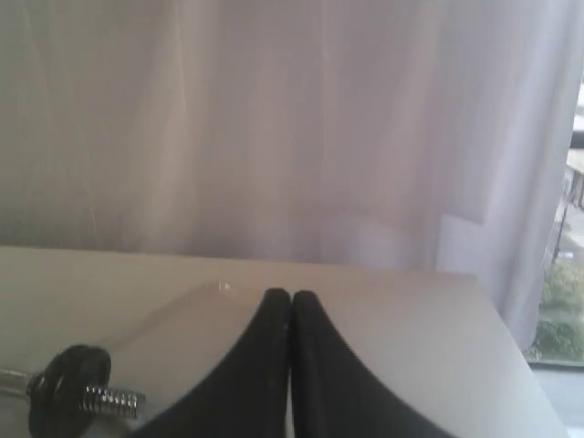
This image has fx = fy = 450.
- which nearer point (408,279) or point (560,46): Point (560,46)
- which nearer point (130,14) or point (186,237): Point (130,14)
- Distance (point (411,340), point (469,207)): 0.279 metres
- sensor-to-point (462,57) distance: 0.705 metres
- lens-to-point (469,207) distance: 0.790 metres
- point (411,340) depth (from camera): 0.638 metres
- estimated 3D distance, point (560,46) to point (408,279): 0.441 metres
